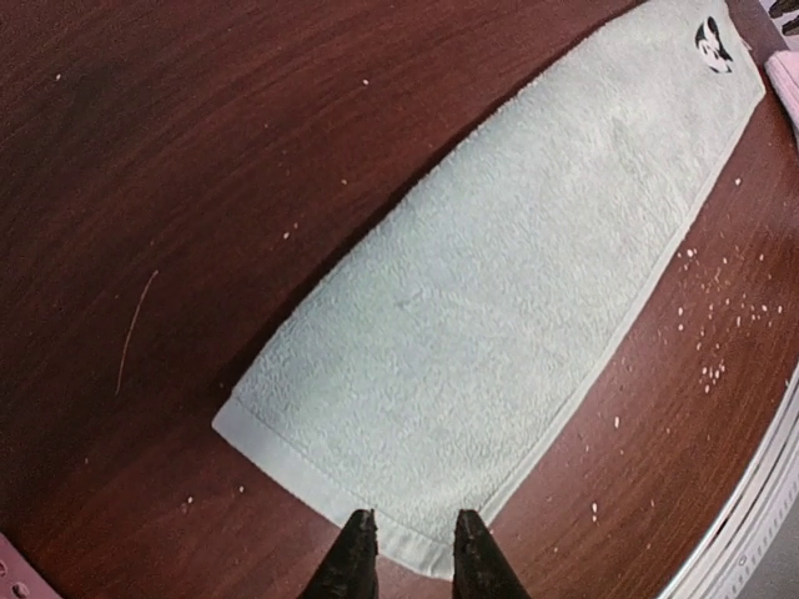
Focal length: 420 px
The distance from the gripper fingertips to the towel at (420, 381) is what? 8.9 centimetres
